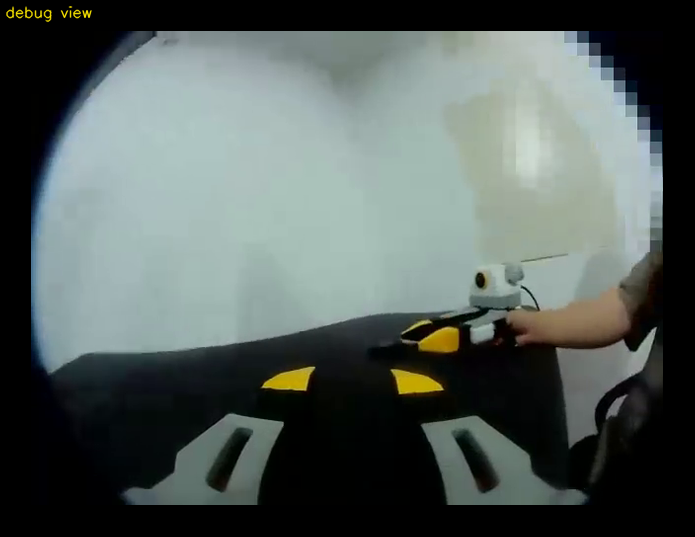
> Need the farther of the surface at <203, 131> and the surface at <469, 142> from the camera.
surface at <469, 142>
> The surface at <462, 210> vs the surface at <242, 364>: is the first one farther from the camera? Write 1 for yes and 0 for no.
1
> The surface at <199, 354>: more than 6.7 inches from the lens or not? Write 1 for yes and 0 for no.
1
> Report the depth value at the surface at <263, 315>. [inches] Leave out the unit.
24.4
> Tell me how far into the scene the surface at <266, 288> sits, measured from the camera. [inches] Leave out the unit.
25.2
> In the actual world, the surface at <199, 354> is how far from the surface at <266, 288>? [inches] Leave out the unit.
12.3
